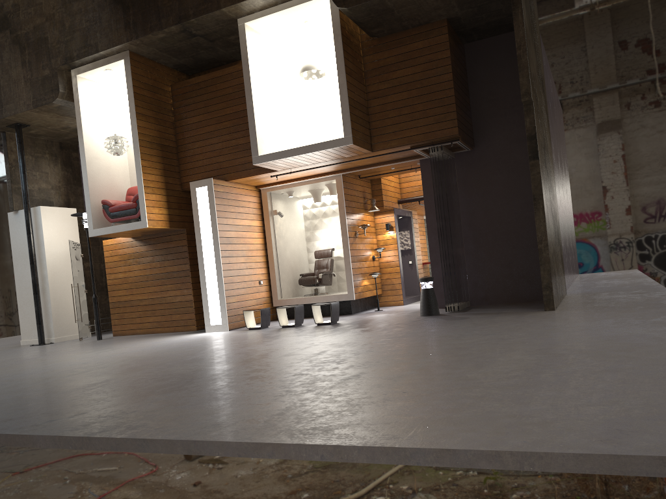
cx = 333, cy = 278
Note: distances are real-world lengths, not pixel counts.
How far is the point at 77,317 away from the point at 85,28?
6138mm

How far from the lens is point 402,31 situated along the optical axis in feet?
33.5

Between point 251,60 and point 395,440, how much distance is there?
361 inches

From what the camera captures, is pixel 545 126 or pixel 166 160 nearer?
pixel 545 126

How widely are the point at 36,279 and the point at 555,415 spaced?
1289 cm

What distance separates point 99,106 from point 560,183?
36.8 feet

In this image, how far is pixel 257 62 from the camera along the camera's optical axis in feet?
35.4

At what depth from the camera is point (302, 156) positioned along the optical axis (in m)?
10.3

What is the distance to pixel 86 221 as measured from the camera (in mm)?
12744

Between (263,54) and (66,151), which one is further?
(66,151)

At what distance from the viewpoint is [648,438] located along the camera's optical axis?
2.66 m

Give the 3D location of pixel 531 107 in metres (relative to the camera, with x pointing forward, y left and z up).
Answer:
(8.81, -3.04, 2.61)

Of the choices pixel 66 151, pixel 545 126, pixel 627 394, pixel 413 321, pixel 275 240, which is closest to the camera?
pixel 627 394

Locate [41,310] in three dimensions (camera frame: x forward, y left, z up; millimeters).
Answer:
(13274, 6722, -753)

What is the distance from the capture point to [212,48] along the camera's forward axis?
11.7 metres

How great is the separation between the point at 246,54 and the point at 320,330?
5219 millimetres

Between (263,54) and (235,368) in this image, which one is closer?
(235,368)

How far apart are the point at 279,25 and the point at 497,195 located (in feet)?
17.1

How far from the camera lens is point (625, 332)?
19.3 ft

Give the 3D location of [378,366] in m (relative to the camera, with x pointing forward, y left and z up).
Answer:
(5.41, -0.42, -0.83)

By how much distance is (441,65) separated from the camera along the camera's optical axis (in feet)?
32.7

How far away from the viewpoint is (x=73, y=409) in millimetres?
4904

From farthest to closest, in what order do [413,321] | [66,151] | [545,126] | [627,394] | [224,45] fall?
[66,151], [224,45], [545,126], [413,321], [627,394]
